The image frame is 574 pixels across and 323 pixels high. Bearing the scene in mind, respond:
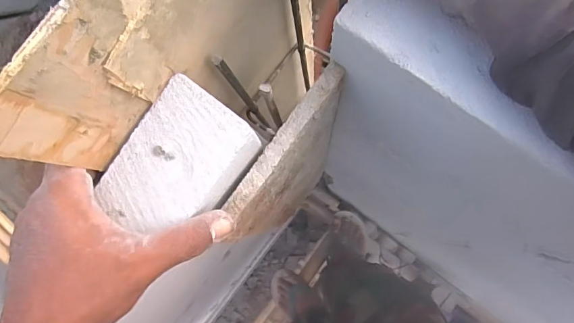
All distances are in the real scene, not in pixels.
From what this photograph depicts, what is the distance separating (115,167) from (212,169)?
0.076 meters

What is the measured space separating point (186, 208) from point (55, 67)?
0.416ft

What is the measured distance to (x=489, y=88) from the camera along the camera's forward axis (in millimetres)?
262

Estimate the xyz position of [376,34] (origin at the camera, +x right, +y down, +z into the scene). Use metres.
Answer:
(0.057, -0.081, 0.272)

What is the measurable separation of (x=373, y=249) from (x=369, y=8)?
109.2 cm

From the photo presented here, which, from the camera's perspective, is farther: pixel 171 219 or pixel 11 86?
pixel 171 219

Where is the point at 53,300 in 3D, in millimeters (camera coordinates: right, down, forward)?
(-140, 83, 255)

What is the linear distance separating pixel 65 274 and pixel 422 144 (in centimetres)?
107.9

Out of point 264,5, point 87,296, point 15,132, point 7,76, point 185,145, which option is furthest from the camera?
point 264,5

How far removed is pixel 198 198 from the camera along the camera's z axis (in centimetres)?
29.7

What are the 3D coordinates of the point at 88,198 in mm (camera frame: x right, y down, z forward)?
(-131, 24, 282)

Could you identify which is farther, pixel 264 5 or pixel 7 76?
pixel 264 5

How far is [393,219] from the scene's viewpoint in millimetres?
1340

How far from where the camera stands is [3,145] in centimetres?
21.5

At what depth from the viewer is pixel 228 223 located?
0.301m

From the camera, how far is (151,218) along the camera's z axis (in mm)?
303

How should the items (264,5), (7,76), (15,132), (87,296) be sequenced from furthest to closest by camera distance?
(264,5) > (87,296) > (15,132) > (7,76)

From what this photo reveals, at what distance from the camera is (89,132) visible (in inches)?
10.59

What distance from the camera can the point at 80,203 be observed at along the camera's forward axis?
0.277 m

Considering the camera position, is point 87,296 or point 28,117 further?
point 87,296

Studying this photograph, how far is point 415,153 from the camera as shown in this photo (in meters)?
1.225

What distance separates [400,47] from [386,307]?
510 mm

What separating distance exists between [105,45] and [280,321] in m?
1.182
